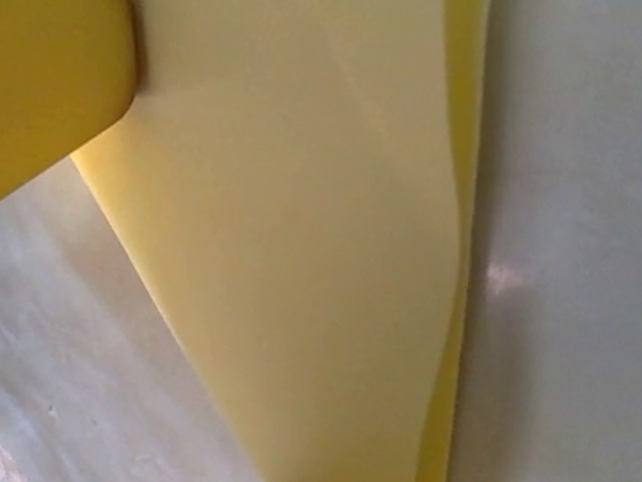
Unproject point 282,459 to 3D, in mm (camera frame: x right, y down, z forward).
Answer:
(-5, 29, 89)

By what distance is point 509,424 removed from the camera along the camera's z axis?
2.61 inches

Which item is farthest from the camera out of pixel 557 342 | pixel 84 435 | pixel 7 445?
pixel 7 445

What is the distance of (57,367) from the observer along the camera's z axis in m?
0.129

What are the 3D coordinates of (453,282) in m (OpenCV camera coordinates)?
(0.012, 0.004, 0.066)

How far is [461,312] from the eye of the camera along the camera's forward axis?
66 mm

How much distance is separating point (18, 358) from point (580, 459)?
11.5cm

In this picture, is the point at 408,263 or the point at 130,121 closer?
the point at 408,263

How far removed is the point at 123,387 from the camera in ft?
0.374

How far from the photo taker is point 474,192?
0.203 ft

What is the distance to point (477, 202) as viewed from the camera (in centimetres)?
6.2

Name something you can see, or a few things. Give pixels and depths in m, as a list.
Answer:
- paper (307, 190): 0.074 m

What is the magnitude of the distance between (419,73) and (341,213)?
17 mm

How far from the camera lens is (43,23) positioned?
7.1 cm

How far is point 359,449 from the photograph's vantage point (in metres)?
0.080

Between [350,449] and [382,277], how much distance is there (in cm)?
2.3

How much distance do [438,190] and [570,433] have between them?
0.97 inches
